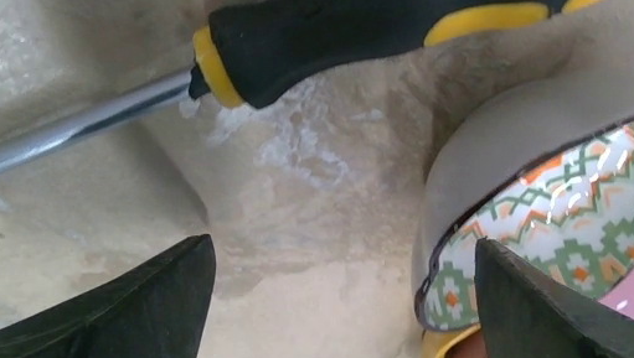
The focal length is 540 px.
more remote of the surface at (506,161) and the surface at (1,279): the surface at (1,279)
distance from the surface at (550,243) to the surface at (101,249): 140 millimeters
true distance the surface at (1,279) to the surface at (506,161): 138 millimeters
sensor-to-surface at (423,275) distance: 137 millimeters
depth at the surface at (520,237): 174 millimeters
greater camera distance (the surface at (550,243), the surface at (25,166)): the surface at (550,243)
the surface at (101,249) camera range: 156 millimeters
